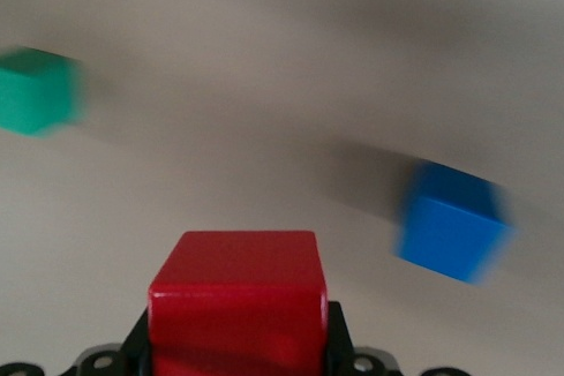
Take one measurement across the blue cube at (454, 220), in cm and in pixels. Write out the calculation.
Physical size ≈ 6.6 cm
Opposite edges: (437, 271), (471, 176)
Size in the image = √((471 - 437)² + (271 - 176)²) = 101 px
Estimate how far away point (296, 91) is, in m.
0.303
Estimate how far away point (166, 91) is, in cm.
33.2
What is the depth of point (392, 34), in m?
0.269
